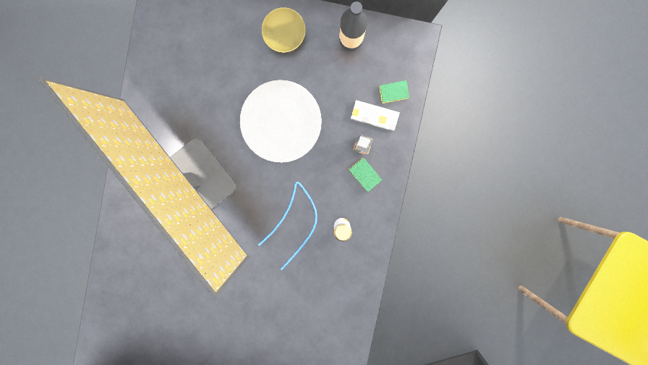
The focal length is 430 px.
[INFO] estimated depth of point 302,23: 4.5 feet
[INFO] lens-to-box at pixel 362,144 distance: 4.1 feet
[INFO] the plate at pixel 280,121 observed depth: 4.7 feet
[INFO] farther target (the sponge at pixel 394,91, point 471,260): point 471,260
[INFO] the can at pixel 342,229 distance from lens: 4.3 feet
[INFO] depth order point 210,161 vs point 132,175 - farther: point 210,161
